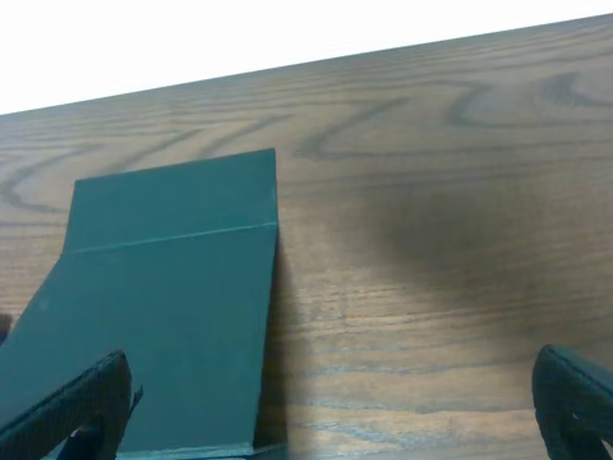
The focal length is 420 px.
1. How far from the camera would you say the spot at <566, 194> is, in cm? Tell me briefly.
The spot at <566, 194> has a depth from the camera of 31.8 centimeters.
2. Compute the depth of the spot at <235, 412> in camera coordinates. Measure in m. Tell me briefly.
Looking through the camera, the spot at <235, 412> is about 0.231 meters away.
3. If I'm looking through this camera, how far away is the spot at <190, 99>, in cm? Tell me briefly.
The spot at <190, 99> is at a depth of 43.0 centimeters.
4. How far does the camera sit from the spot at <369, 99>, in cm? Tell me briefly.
The spot at <369, 99> appears at a camera distance of 38.9 centimeters.
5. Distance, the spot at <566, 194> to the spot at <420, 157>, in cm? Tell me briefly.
distance from the spot at <566, 194> to the spot at <420, 157> is roughly 11.9 centimeters
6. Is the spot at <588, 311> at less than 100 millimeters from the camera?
No.
